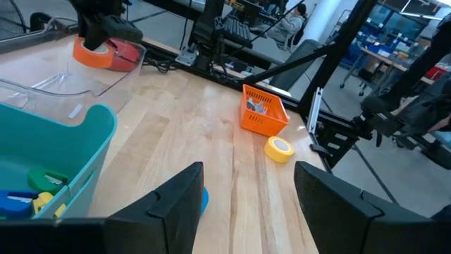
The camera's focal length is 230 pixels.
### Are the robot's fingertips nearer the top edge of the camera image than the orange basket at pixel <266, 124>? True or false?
false

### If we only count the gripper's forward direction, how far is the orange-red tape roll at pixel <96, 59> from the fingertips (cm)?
31.2 cm

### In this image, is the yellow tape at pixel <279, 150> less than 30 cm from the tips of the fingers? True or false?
false

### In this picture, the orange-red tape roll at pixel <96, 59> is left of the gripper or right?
left

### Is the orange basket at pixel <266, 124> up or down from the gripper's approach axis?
down

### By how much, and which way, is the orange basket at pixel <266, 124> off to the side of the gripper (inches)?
right by 3.1 in

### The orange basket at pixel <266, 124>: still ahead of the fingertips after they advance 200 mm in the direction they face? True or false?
true

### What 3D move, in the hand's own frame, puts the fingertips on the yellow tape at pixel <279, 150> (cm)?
right by 9.7 cm, then down by 14.8 cm, then forward by 33.4 cm

